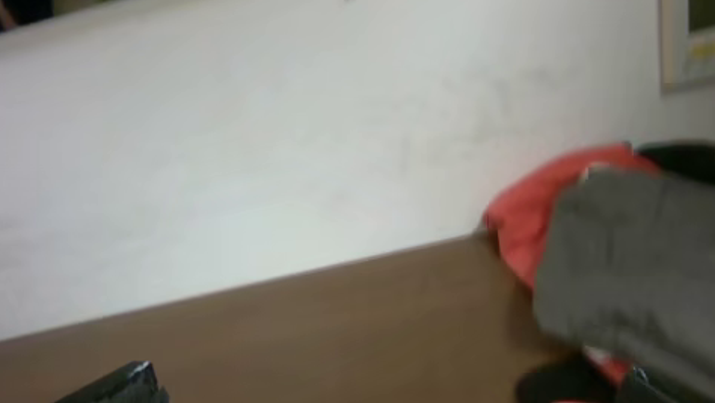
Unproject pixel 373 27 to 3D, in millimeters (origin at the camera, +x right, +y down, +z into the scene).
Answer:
(19, -198, 562)

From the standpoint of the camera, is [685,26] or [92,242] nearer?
[685,26]

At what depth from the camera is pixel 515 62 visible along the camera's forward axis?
56.9 centimetres

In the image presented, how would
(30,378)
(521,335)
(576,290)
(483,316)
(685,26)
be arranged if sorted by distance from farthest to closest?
(30,378)
(685,26)
(483,316)
(521,335)
(576,290)

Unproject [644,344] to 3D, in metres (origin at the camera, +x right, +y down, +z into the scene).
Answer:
(0.198, 0.099, 0.322)

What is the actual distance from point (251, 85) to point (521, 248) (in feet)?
1.22

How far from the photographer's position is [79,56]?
591mm

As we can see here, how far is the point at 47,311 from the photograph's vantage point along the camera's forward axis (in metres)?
0.73

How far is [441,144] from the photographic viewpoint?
0.61m

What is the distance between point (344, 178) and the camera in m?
0.64

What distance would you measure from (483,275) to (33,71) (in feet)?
1.91

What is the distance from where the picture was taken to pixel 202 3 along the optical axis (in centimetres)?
56.2

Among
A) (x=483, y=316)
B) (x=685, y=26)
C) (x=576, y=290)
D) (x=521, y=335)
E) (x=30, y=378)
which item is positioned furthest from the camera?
(x=30, y=378)

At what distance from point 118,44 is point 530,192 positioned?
515 mm

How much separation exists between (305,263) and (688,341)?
18.88 inches

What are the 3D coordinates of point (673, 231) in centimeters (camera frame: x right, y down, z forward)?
(29.5, 2.8, 43.6)

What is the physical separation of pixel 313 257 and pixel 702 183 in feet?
1.58

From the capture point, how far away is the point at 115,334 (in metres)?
0.67

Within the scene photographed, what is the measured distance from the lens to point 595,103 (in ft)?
1.91

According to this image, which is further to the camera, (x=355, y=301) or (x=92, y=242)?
(x=92, y=242)

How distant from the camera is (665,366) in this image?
0.30m

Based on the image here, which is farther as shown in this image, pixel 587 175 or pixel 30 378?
pixel 30 378

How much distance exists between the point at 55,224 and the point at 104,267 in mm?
85
